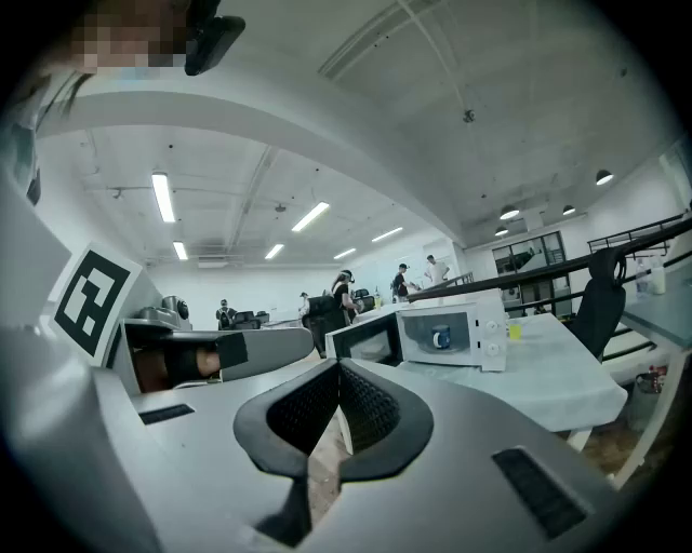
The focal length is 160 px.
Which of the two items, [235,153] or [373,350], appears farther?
[235,153]

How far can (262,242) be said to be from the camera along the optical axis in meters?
5.278

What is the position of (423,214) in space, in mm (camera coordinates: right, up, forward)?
(1268, 992, 2432)

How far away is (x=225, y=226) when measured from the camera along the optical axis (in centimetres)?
366.2

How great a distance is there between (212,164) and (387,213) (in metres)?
4.851

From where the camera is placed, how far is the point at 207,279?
4.331m

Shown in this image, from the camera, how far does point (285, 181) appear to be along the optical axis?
295.9 centimetres

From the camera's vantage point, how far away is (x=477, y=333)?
443 mm

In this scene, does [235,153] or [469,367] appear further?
[235,153]

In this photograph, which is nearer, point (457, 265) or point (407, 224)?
point (457, 265)

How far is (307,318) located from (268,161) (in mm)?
2469

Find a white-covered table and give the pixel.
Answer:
(541,379)

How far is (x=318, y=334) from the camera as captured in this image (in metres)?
1.415

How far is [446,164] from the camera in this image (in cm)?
281.6

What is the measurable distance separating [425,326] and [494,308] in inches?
12.45

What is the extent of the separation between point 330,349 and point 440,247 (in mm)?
5684

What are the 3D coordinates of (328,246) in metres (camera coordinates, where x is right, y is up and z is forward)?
(-0.737, 1.187, 6.766)

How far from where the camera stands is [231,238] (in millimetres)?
3936
